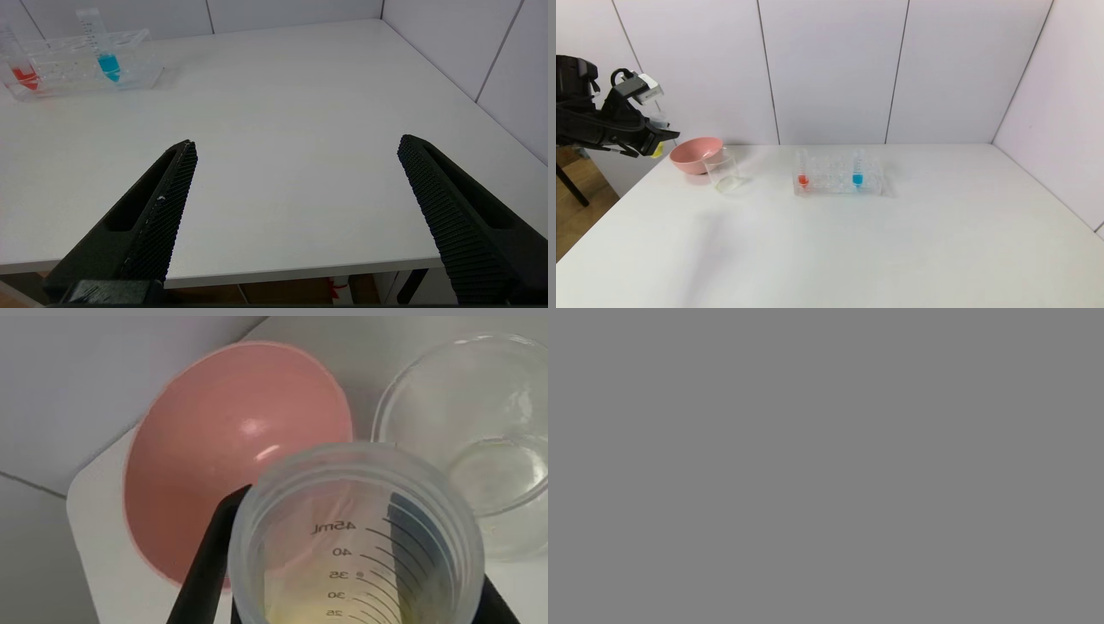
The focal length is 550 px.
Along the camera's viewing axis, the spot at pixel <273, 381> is 13.6 inches out.
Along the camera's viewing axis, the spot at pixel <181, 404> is 14.0 inches out.
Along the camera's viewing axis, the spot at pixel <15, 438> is 16.2 inches out.
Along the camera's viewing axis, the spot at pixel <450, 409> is 11.1 inches out.
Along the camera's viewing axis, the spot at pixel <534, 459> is 12.1 inches out.
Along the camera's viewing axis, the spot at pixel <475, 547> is 3.2 inches out.
